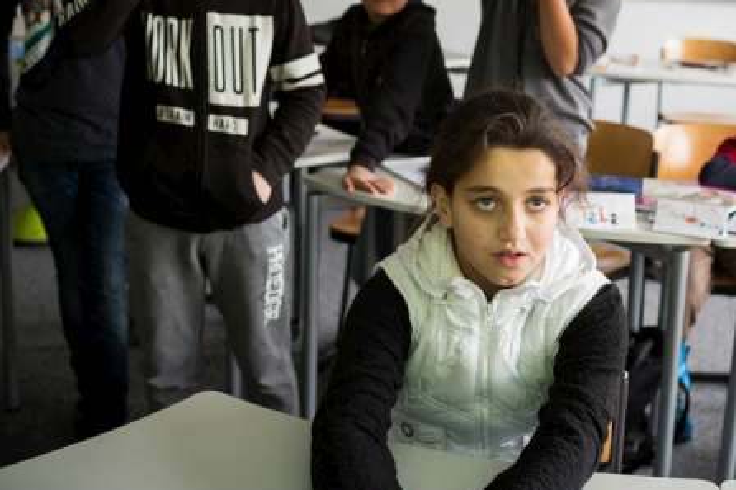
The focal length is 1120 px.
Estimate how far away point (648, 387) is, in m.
2.541
